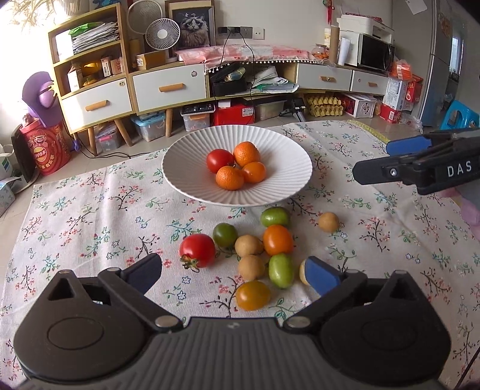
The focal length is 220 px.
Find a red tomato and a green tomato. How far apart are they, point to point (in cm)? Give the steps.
Red tomato: at (219, 157), depth ≈ 31.4 cm
Green tomato: at (280, 265), depth ≈ 20.2 cm
Difference in the image plane ≈ 14.1 cm
Depth difference = 31.4 − 20.2 = 11.2 cm
Distance = √(difference in the image plane² + depth difference²) = √(14.1² + 11.2²) = 18.0 cm
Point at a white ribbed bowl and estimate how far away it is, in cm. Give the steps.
Location: (287, 163)
Edge pixels: (161, 165), (312, 165)
Size in pixels = 312 − 161 = 151 px
True size ≈ 20.6 cm
Distance = focal length × true size / size in pixels = 220 × 20.6 / 151 = 30.0 cm
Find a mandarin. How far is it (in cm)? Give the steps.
Location: (229, 178)
Edge pixels: (216, 173), (243, 183)
Size in pixels = √((243 − 216)² + (183 − 173)²) = 29 px
True size ≈ 3.8 cm
Distance = focal length × true size / size in pixels = 220 × 3.8 / 29 = 28.8 cm
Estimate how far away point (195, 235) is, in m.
0.23
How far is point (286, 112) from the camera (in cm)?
127.5
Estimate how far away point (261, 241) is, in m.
0.23
